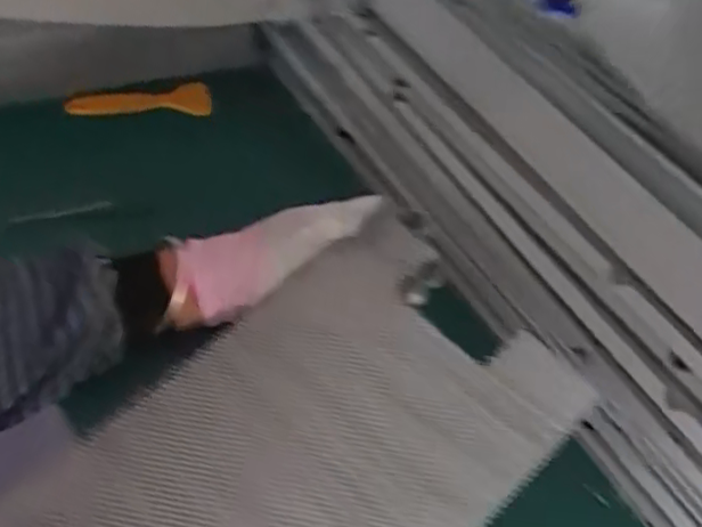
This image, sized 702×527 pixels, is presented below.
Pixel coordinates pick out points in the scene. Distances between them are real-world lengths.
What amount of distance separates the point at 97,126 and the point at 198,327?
317 mm

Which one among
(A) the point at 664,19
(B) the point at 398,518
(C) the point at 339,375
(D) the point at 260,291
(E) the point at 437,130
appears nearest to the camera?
(B) the point at 398,518

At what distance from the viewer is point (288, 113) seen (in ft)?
2.470

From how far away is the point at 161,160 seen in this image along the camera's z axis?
0.725 meters

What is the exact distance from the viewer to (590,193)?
59.3 cm

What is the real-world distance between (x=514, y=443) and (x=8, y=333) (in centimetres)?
30.9

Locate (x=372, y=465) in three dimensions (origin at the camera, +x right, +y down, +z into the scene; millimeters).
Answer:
(12, 120, 436)

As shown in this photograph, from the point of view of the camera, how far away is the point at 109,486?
43.7 centimetres

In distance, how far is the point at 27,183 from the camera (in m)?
0.739

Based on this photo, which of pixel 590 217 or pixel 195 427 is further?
pixel 590 217

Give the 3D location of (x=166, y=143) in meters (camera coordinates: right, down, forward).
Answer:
(-0.182, -0.119, 0.729)

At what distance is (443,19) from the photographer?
27.26 inches

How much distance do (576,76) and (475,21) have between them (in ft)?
0.369

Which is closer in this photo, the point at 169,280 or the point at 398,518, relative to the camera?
the point at 398,518

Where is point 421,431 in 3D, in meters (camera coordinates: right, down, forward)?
(0.042, 0.100, 0.438)

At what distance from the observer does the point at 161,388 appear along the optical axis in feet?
1.563

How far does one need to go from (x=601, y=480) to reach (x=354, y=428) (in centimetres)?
16.3

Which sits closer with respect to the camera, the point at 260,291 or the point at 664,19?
the point at 260,291

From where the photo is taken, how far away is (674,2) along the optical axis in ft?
1.972

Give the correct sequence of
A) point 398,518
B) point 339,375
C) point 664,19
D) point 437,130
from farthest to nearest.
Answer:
point 437,130 → point 664,19 → point 339,375 → point 398,518

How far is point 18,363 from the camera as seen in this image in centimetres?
44.4

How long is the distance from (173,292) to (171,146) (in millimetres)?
272

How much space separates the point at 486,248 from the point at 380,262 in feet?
0.372
